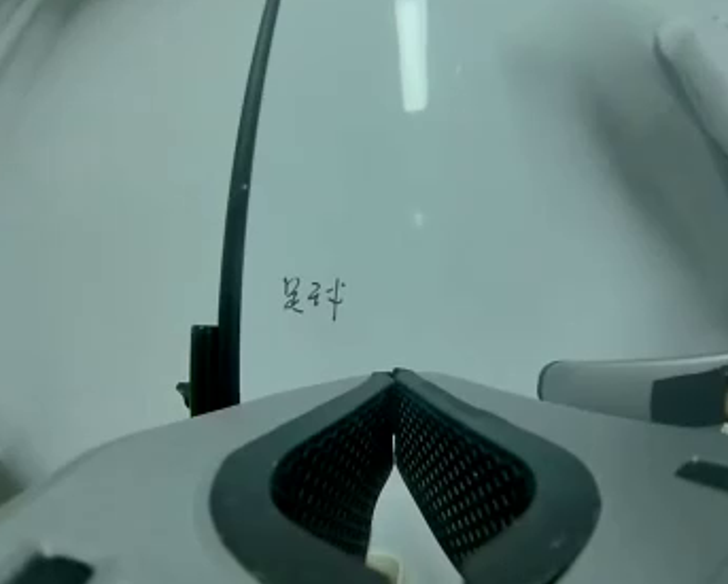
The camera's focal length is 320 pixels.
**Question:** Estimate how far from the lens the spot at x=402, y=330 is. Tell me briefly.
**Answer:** 22.2 centimetres.

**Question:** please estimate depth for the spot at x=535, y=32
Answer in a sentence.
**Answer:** Its depth is about 21.8 centimetres.

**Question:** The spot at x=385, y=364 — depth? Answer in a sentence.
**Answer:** The spot at x=385, y=364 sits about 22.3 centimetres away.

